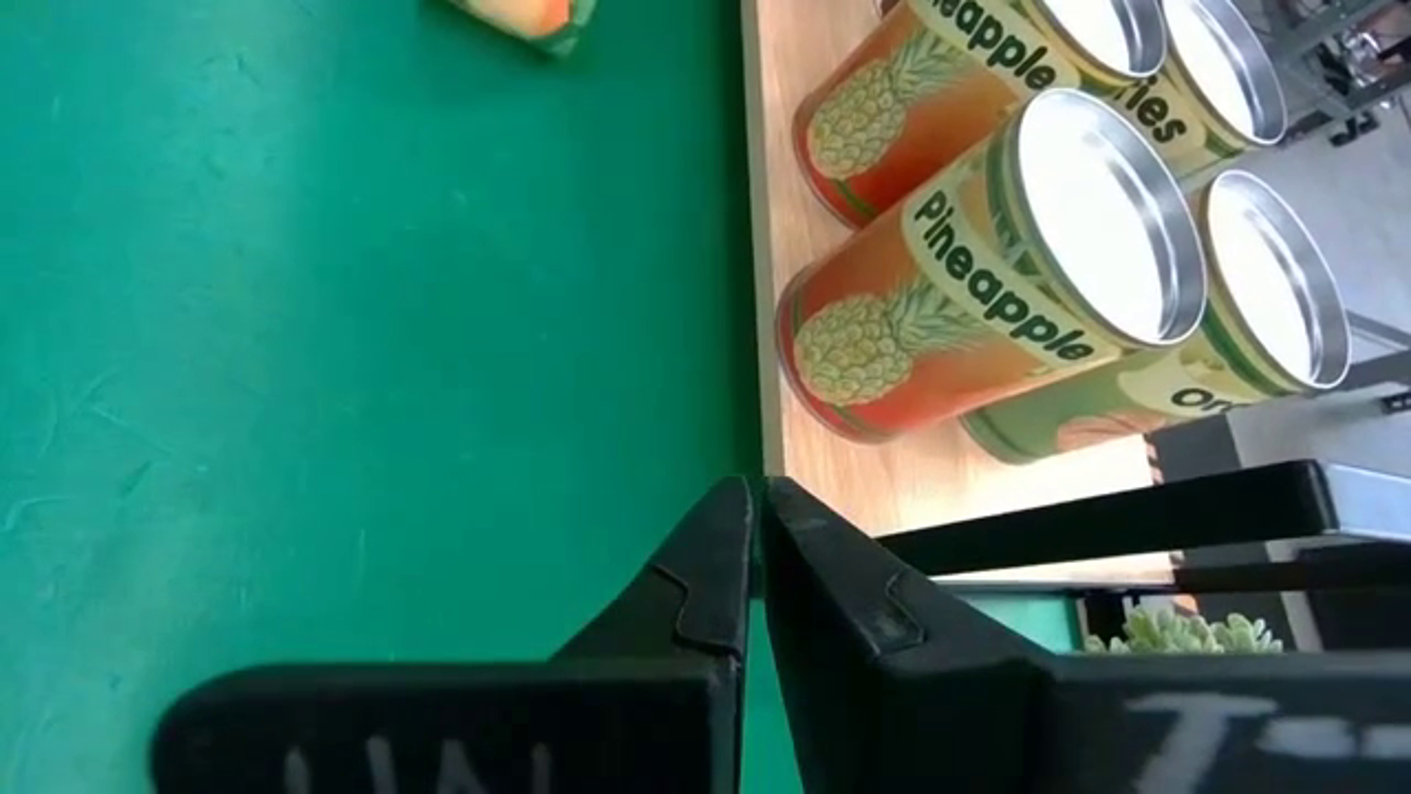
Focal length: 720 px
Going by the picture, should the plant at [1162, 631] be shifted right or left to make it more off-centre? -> Right
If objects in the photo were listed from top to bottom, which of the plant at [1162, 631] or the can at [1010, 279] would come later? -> The plant
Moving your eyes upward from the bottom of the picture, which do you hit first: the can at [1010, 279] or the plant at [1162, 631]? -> The plant
